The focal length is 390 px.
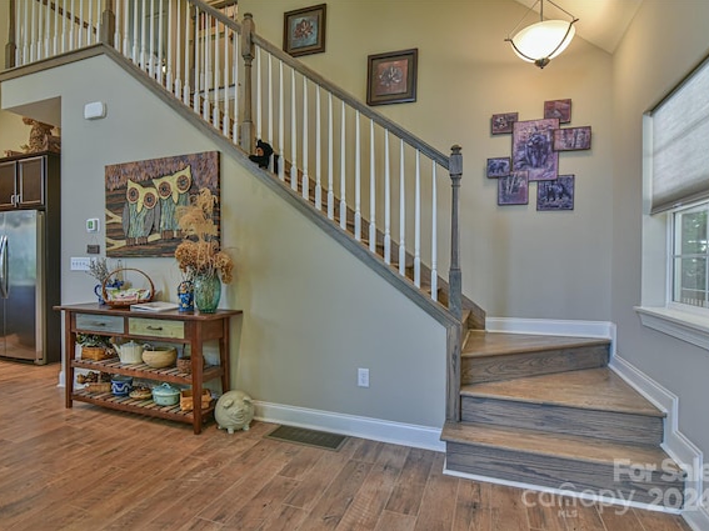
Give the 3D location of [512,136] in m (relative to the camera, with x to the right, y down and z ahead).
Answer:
(1.34, -1.10, 3.39)

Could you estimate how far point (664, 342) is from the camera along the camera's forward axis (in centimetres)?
217

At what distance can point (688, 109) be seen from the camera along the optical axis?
2079 millimetres

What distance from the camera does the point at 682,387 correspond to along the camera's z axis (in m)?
1.96

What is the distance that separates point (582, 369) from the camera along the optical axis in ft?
9.60

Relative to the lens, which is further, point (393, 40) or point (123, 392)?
point (393, 40)

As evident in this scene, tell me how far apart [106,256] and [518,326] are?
361 centimetres

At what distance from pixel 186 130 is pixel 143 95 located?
578 millimetres

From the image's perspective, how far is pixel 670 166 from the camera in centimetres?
225

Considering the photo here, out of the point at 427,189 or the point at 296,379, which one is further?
the point at 427,189

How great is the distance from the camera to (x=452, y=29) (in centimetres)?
353

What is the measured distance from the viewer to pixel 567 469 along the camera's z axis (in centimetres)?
203

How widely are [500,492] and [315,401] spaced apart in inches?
49.3

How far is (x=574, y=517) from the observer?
1830 mm

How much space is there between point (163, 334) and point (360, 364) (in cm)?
141

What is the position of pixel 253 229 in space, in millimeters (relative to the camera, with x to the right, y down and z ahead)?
(-752, -268, 2876)

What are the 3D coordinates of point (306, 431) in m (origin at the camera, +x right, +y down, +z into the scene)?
(-0.33, 1.14, 2.67)

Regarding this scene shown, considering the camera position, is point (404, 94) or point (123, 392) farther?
point (404, 94)

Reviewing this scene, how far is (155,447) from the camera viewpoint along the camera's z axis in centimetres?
241

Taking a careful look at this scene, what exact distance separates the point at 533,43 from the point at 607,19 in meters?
0.56

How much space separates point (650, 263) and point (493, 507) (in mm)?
1753

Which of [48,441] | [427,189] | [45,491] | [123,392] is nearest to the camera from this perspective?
[45,491]

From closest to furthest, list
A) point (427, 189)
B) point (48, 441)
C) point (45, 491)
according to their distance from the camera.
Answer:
point (45, 491) < point (48, 441) < point (427, 189)
